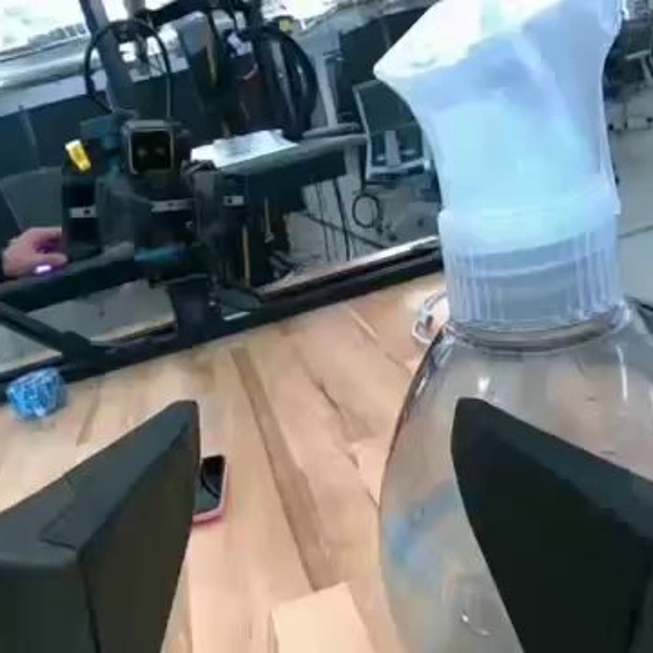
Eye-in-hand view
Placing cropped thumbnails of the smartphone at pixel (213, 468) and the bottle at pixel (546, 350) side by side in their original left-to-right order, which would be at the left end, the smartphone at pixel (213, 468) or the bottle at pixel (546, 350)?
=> the smartphone
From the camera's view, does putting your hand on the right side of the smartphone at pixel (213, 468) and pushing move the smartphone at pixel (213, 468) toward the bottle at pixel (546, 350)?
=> no
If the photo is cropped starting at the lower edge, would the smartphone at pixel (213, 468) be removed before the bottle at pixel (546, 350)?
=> yes
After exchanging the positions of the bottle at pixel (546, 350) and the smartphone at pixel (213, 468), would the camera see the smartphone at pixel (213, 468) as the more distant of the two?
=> no
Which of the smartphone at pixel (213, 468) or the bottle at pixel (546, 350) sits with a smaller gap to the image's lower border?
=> the smartphone
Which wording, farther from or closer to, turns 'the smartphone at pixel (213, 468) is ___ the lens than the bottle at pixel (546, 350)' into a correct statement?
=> farther from
